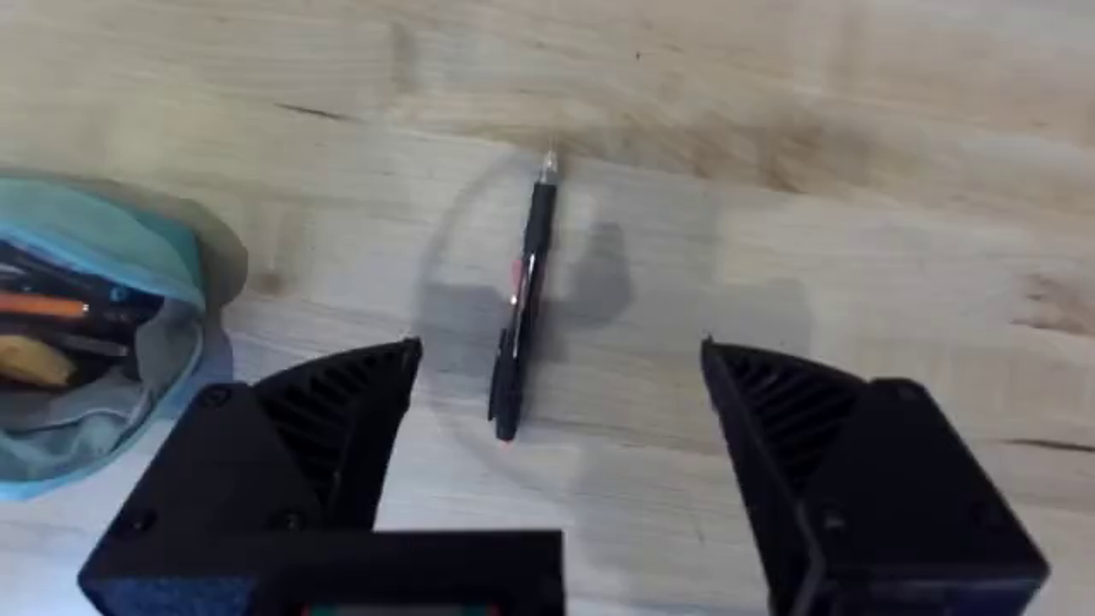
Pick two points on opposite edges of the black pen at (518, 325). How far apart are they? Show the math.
True size ≈ 14.2 cm
Edge pixels: (498, 439), (549, 151)
Size in the image = √((549 - 498)² + (439 - 151)²) = 292 px
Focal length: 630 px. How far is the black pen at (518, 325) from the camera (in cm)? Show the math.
Distance from the camera = focal length · true size / size in the image = 630 · 14.2 / 292 = 30.6 cm
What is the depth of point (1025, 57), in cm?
29.5
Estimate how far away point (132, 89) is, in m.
0.293
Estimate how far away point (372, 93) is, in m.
0.294
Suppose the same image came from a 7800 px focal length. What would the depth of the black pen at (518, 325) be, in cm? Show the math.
Distance from the camera = focal length · true size / size in the image = 7800 · 14.2 / 292 = 379.3 cm
